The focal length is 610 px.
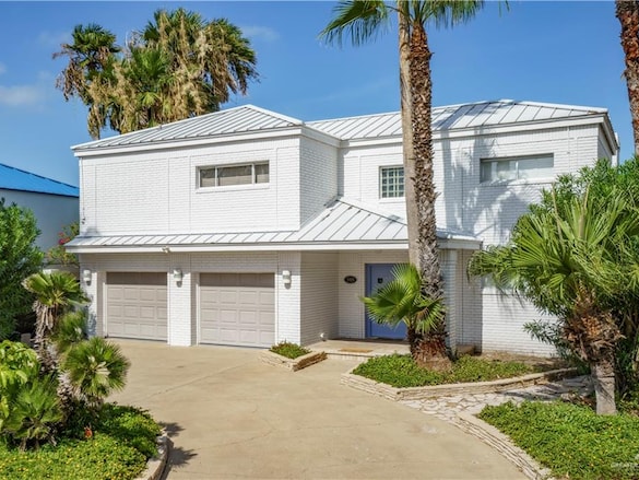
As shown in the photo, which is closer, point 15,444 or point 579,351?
point 15,444

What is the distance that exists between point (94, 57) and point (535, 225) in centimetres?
2525

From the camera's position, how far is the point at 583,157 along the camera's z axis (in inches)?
571

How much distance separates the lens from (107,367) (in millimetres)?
6836

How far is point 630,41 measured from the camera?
46.2 feet

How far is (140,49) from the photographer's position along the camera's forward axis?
2625 centimetres

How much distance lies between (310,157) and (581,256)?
9.59 metres

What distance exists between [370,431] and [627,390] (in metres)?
3.91

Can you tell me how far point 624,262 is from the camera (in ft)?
26.7

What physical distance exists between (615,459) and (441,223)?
999cm

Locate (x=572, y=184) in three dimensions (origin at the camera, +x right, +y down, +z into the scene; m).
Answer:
(4.80, -1.06, 11.47)

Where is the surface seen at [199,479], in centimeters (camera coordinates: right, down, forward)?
(-141, 281, 715)

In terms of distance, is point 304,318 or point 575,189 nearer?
point 575,189

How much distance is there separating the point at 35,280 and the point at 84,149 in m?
12.4

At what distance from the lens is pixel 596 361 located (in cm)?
823

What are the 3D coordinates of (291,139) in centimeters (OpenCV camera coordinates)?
(-74, -263, 1586)

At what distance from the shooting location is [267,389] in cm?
1174

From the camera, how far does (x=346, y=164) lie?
17542mm

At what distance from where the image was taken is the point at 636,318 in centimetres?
912

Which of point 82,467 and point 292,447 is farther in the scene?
point 292,447

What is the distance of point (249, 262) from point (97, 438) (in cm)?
949

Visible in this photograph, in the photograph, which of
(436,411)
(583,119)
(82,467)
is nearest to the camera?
(82,467)

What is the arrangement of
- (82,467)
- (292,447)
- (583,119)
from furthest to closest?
(583,119)
(292,447)
(82,467)
